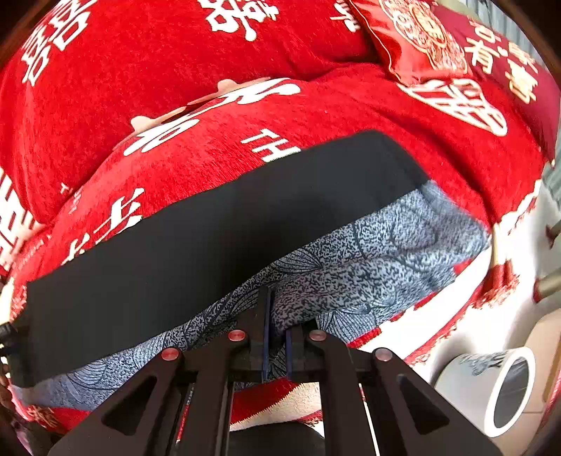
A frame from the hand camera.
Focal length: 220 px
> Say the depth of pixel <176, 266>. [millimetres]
about 155 mm
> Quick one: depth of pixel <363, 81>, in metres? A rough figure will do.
about 0.36 m
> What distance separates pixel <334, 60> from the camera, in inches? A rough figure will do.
about 15 in
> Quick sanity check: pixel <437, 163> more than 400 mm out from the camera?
no
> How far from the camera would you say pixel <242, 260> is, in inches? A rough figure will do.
about 6 in
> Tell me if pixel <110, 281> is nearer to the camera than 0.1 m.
no
